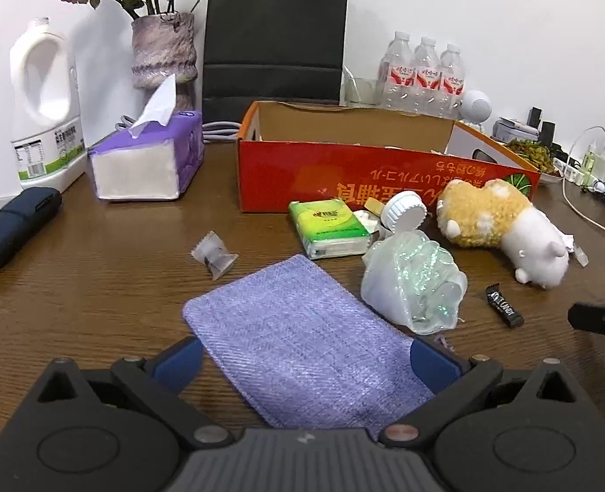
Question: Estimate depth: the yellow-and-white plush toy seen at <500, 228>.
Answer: Around 25.4 cm.

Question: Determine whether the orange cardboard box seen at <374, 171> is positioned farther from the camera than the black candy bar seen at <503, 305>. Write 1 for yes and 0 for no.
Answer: 1

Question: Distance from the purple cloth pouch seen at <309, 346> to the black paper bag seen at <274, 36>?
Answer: Around 54.7 cm.

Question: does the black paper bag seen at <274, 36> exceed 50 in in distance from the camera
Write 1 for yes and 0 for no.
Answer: 0

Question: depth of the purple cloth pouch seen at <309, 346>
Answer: Around 17.2 cm.

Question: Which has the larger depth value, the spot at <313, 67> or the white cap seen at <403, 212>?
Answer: The spot at <313, 67>.

